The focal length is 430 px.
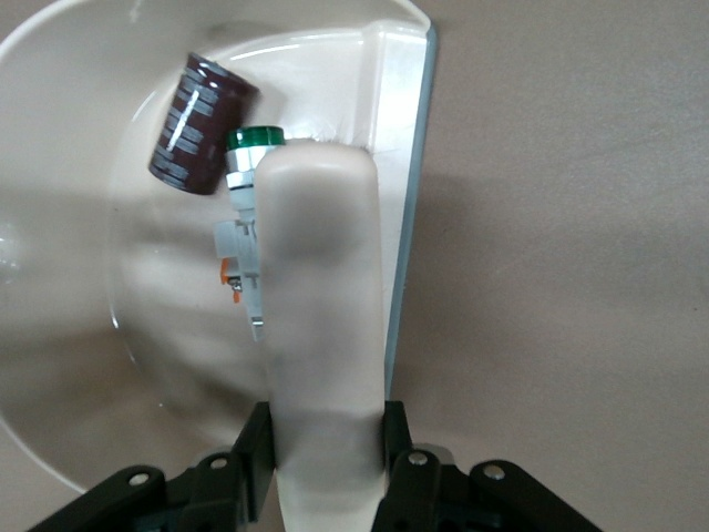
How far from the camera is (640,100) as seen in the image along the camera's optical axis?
0.503ft

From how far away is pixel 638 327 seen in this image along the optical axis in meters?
0.17

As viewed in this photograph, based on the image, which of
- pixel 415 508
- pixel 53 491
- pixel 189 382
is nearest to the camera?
pixel 415 508

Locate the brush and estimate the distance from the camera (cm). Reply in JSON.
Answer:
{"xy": [322, 299], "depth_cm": 13.2}

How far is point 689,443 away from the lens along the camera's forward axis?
0.17m

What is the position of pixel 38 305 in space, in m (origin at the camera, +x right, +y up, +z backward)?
(-0.143, -0.017, -0.190)

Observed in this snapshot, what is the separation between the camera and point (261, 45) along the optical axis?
178 millimetres

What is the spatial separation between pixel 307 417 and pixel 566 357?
109 millimetres

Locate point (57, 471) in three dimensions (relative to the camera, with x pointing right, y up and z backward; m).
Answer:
(-0.124, -0.084, -0.176)

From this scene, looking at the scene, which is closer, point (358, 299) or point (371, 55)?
point (358, 299)

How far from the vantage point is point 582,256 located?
0.17m

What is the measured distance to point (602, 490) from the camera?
0.18 meters

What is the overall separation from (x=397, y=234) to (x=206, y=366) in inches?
4.53

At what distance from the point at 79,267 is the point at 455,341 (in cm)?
17.8

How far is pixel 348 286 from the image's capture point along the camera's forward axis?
132mm

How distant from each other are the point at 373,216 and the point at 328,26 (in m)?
0.09

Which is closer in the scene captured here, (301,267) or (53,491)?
(301,267)

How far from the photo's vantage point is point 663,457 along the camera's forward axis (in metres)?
0.17
